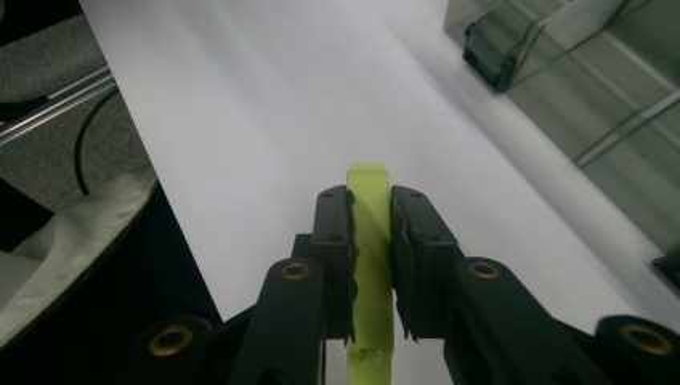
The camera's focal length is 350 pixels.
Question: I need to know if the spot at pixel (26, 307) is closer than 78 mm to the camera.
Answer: No.

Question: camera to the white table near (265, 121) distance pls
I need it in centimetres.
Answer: 17.8 cm.

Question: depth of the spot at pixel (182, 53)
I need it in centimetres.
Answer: The spot at pixel (182, 53) sits about 19.9 cm away.

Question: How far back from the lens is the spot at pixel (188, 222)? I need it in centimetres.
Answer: The spot at pixel (188, 222) sits about 16.5 cm away.

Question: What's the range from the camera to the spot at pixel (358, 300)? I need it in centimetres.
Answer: Looks like 8.7 cm.

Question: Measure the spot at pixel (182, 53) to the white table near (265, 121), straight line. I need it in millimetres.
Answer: Roughly 71 mm in a straight line.

